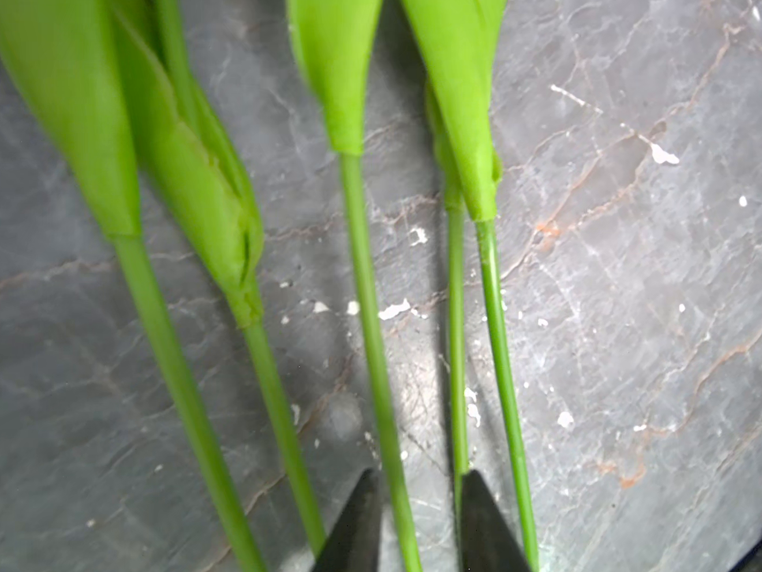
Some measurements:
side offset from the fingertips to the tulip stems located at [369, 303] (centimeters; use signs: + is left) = 1.5
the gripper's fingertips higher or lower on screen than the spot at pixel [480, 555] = higher
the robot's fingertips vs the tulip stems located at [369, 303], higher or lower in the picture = lower
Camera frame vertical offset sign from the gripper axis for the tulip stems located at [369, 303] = up
